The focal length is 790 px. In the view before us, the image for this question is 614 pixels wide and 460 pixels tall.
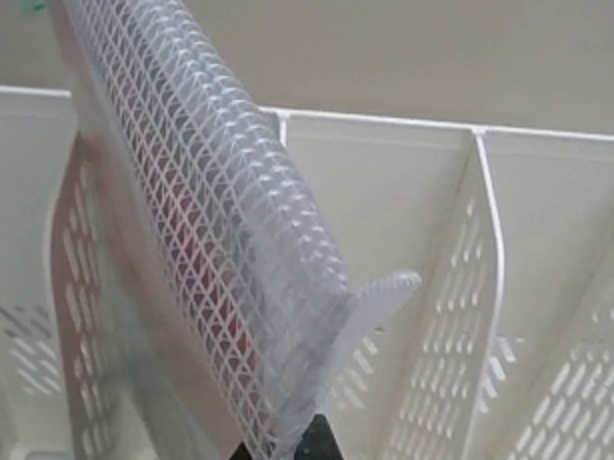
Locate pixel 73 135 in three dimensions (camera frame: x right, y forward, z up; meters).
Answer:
(-0.095, 0.329, 0.038)

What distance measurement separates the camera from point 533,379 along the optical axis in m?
0.447

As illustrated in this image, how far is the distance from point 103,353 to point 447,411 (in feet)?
0.506

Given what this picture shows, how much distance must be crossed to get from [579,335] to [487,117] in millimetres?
147

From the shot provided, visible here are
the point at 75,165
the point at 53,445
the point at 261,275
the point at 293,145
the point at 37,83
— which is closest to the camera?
the point at 261,275

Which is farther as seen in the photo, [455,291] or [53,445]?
[53,445]

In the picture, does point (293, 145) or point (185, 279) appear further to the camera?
point (293, 145)

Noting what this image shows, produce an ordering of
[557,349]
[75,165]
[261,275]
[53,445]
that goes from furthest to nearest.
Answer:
[53,445]
[557,349]
[75,165]
[261,275]

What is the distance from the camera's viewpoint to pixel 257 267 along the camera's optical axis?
11.1 cm

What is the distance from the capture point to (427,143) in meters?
0.331

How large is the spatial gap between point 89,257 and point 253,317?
8.30 inches

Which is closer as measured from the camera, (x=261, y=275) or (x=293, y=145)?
(x=261, y=275)

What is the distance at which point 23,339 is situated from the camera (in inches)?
16.96

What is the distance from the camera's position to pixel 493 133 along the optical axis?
326mm

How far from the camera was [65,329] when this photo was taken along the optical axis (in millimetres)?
290

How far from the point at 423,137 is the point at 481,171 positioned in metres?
0.029

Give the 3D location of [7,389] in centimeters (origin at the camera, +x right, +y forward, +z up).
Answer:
(-17.8, 46.2, -9.4)

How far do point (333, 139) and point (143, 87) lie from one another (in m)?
0.200

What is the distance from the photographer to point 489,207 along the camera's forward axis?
30.5cm

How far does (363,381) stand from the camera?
457mm

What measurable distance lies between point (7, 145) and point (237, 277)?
251 mm

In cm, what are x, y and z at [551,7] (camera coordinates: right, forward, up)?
(12.7, 42.3, 11.4)

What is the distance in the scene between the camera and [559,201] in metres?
0.349
